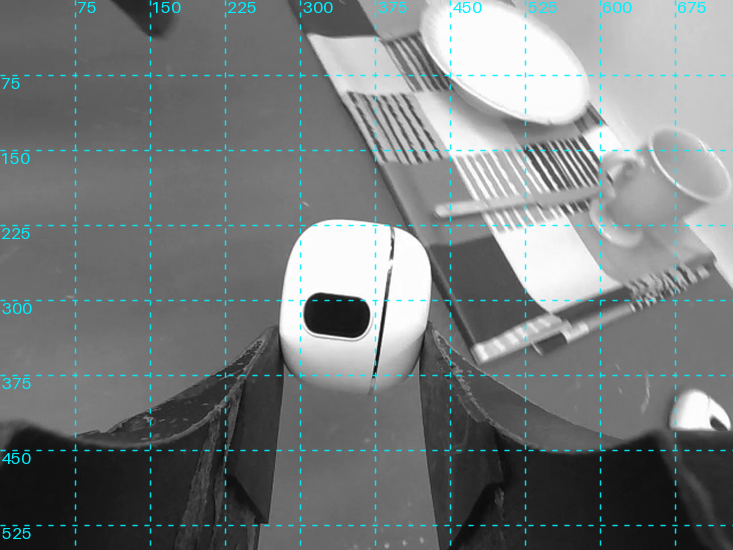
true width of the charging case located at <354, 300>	4.3 cm
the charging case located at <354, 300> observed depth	12.7 cm
